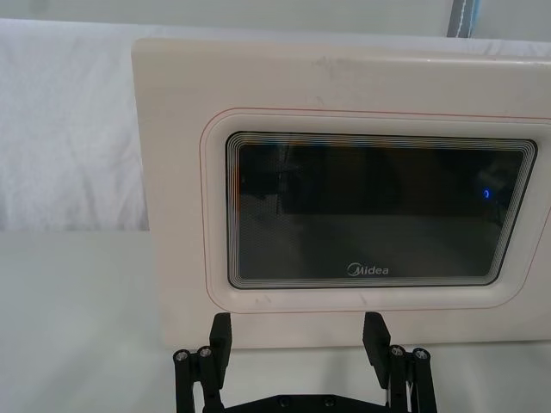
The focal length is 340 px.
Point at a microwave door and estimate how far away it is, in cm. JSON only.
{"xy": [362, 216], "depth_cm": 25.6}
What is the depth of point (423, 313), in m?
0.29
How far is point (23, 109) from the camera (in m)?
0.53
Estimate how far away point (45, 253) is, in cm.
45.9
